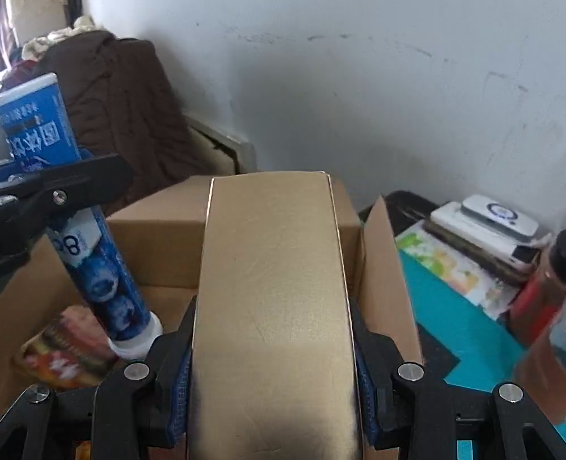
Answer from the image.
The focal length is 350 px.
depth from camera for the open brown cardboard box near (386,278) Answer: about 0.203 meters
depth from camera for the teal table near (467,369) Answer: about 0.252 meters
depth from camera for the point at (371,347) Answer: about 0.087 meters
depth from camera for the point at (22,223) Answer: about 0.072 meters
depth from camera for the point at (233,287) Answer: about 0.099 meters
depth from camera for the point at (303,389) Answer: about 0.080 meters
